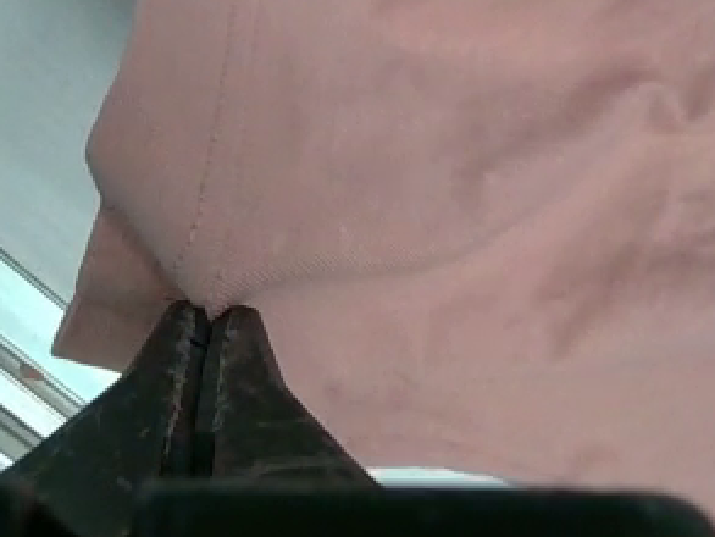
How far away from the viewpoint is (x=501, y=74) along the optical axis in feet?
0.711

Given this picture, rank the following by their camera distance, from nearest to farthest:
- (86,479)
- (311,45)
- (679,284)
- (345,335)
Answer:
(86,479) < (311,45) < (345,335) < (679,284)

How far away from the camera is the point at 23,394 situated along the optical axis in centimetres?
27.4

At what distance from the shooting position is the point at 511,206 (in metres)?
0.226

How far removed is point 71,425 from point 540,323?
6.59 inches

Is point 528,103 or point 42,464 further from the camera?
point 528,103

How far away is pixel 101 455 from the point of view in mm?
84

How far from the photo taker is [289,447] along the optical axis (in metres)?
0.088

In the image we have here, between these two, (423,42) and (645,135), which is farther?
(645,135)

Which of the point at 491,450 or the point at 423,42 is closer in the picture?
the point at 423,42

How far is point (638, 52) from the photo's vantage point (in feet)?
0.733

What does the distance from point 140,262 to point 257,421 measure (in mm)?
62

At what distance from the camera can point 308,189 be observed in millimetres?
210

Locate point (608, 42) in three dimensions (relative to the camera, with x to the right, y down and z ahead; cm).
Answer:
(5.6, -5.1, 22.1)

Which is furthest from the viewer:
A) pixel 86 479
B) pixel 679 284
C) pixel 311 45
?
pixel 679 284

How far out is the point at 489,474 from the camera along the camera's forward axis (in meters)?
0.263

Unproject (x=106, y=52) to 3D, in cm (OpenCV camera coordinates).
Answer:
(-6.0, -5.1, 22.1)

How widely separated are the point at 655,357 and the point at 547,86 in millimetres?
81

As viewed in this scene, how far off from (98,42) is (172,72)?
3.9 centimetres

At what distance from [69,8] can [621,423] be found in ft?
0.583

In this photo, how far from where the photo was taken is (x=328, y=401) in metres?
0.231

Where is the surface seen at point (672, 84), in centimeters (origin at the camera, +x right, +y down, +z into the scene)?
(7.2, -4.3, 22.8)

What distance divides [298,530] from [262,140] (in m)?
0.175
